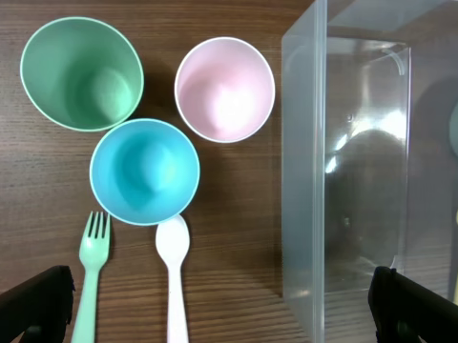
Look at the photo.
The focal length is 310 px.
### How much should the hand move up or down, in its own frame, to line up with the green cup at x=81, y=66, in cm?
Go 3.8 cm up.

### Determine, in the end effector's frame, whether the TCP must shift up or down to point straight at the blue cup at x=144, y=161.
You'd move down.

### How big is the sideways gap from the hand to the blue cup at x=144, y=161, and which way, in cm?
7.4 cm left or so.

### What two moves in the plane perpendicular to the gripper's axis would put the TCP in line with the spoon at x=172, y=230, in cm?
The gripper should go 5.0 cm left and 11.3 cm down.

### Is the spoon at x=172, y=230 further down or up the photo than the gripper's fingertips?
The spoon at x=172, y=230 is further up in the photo.

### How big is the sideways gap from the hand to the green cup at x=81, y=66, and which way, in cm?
12.1 cm left or so.

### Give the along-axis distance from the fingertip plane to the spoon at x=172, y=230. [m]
Approx. 0.178 m.

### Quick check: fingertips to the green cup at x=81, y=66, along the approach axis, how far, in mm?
205 mm in the pointing direction.

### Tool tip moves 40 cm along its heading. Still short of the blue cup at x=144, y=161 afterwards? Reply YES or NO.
NO

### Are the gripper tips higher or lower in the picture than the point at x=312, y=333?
The gripper tips are higher in the picture.

